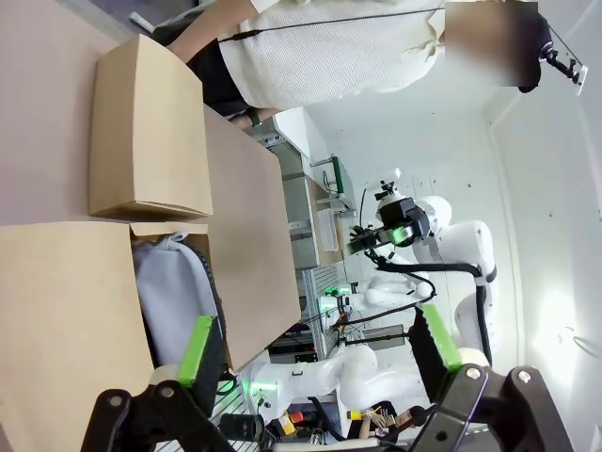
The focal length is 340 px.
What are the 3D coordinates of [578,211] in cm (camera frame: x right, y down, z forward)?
(186.7, -13.2, 174.4)

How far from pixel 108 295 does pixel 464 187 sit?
3385 mm

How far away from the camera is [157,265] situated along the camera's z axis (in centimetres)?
39.8

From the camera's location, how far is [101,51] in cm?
40.5

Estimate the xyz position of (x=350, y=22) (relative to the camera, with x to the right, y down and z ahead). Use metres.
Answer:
(0.107, -0.451, 0.638)

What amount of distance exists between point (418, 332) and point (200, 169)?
45.4cm

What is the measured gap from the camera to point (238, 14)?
23.98 inches

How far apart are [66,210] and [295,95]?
2.014ft

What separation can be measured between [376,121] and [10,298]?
11.599ft

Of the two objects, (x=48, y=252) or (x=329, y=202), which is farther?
(x=329, y=202)

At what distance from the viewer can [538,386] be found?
7.5 centimetres

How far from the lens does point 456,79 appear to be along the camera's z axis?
2630mm

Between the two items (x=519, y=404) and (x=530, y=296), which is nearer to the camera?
(x=519, y=404)

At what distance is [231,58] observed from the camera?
0.732 meters

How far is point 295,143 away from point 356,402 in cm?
123.3

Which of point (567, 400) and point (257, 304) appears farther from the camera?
point (567, 400)

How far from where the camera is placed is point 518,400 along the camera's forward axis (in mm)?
75

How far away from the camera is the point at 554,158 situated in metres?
1.969

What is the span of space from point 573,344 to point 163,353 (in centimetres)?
265.6

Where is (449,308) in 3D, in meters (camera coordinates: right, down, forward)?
(1.409, 0.734, 2.978)

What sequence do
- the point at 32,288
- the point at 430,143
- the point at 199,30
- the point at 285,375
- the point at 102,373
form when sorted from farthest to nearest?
1. the point at 430,143
2. the point at 285,375
3. the point at 199,30
4. the point at 102,373
5. the point at 32,288

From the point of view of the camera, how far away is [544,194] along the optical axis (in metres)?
2.206

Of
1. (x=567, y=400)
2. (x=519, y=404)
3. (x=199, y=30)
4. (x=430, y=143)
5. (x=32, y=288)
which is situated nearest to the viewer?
(x=519, y=404)
